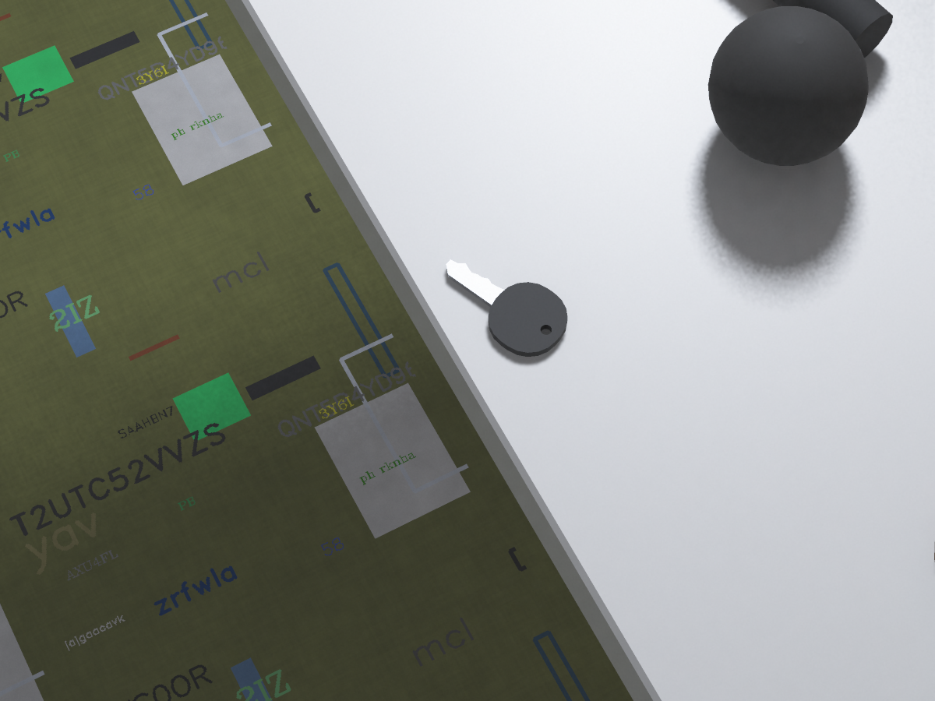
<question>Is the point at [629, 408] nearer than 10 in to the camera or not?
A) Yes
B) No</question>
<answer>B</answer>
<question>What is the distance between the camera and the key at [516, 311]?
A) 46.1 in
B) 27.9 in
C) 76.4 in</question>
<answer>B</answer>
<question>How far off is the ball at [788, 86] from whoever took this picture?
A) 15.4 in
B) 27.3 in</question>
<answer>B</answer>
